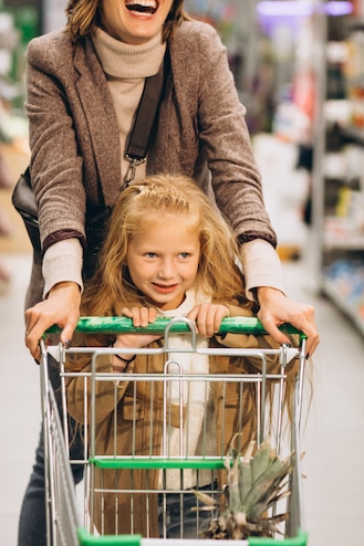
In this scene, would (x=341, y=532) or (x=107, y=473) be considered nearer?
(x=107, y=473)

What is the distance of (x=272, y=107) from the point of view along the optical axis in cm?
1189

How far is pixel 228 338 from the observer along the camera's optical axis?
2228 millimetres

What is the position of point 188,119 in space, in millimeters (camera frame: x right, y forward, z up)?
(14, 2455, 330)

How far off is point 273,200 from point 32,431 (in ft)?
15.6

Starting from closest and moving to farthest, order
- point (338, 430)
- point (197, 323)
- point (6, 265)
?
point (197, 323) → point (338, 430) → point (6, 265)

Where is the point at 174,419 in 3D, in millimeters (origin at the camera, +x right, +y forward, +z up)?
(-15, 2239, -287)

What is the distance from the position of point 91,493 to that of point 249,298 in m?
0.50

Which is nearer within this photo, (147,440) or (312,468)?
(147,440)

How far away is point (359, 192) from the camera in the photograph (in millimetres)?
7517

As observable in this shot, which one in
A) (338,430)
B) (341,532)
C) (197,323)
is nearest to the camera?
(197,323)

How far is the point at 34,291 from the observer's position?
2.53 meters

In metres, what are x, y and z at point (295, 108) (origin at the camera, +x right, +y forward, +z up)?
(0.88, 8.79, 1.27)

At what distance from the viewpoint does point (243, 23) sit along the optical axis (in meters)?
16.4

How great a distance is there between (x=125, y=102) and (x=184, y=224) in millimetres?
372

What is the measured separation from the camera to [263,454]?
1.83 metres

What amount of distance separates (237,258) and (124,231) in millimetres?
301

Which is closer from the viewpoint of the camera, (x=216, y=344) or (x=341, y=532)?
(x=216, y=344)

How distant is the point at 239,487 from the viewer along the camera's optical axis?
1869 mm

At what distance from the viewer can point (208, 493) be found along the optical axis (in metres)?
2.22

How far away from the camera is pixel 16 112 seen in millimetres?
11261

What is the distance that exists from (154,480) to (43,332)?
0.42 metres

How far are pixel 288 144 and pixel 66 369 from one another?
749 centimetres
